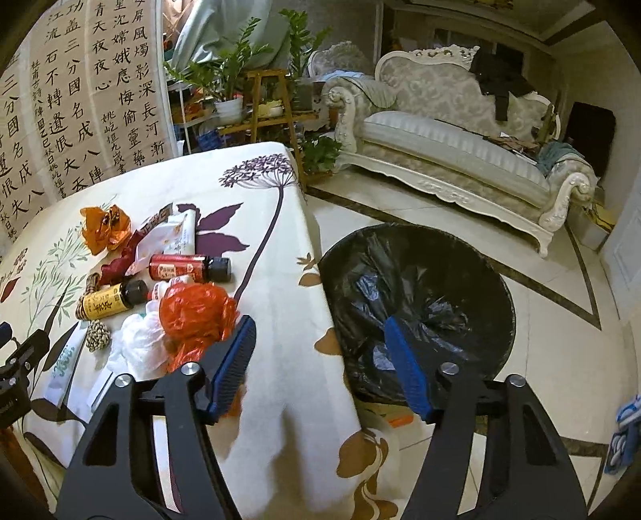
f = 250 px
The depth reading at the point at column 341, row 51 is 250.9 cm.
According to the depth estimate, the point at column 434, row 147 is 120.7 cm from the camera.
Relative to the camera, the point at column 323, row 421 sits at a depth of 11.8 cm.
